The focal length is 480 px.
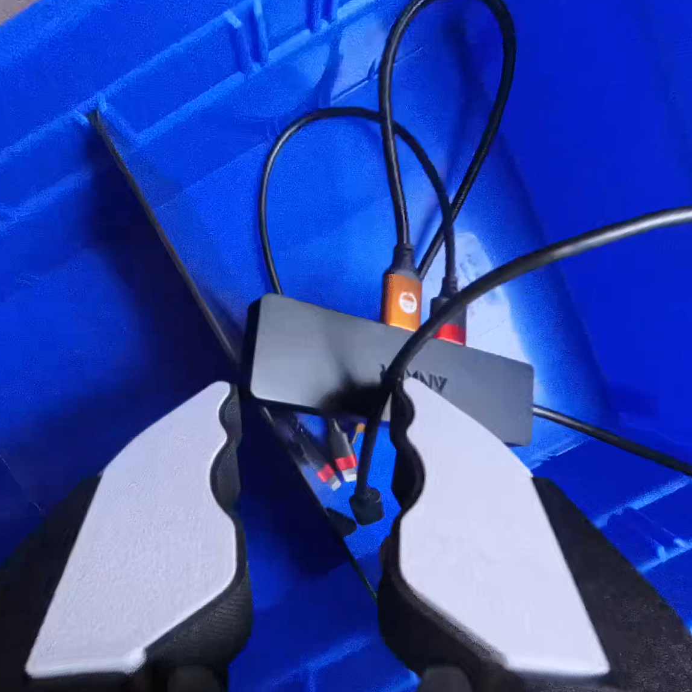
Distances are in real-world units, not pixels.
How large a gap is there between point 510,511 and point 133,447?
0.244 feet

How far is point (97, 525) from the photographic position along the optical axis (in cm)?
7.6

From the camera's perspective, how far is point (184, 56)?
0.136m

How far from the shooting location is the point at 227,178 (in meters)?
0.208

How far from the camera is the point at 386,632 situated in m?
0.071

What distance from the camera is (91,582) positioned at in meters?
0.065

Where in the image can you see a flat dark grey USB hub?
[303,353]

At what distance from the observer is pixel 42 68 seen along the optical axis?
0.114 metres

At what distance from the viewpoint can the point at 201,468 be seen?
0.090 metres

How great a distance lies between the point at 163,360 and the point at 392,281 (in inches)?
4.34

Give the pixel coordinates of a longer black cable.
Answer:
(615,231)

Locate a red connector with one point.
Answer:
(450,331)

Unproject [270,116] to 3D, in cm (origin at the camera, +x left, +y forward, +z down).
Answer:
(2.9, 19.2, -8.2)

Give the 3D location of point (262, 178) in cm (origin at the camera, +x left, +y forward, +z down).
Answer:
(3.5, 20.6, -6.5)

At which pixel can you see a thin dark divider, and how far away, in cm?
[166, 240], 14.2 cm

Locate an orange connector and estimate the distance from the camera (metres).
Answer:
[401, 302], 0.162 metres

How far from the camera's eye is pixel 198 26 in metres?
0.131
